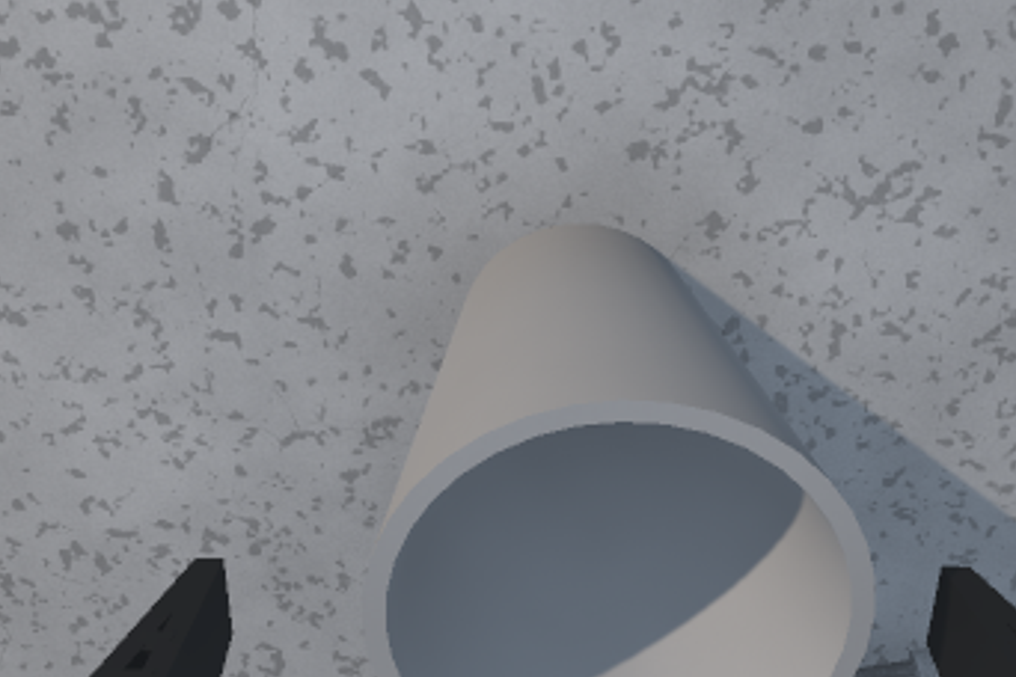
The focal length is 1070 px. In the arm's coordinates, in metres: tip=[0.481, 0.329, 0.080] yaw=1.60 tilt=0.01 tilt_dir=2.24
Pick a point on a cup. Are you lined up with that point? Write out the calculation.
Cup: at (610, 541)
Going straight down, the gripper lands at: (557, 378)
Offset right in the picture ≈ 0.008 m
Offset up in the picture ≈ -0.015 m
Picture right, in the arm's axes = (cos(yaw), sin(yaw)) = (cos(1.60), sin(1.60)) = (-0.029, 1.000)
Picture up, in the arm's axes = (-sin(yaw), cos(yaw)) = (-1.000, -0.029)
Move = offset right · picture right + offset up · picture up = 0.008 · (-0.029, 1.000) + (-0.015) · (-1.000, -0.029) = (0.015, 0.008) m
Target = tip + move = (0.481, 0.329) + (0.015, 0.008) = (0.496, 0.337) m
Length of the move = √(0.015² + 0.008²) = 0.017 m
Lined up (within 0.02 m)? 0.017 < 0.02, so yes
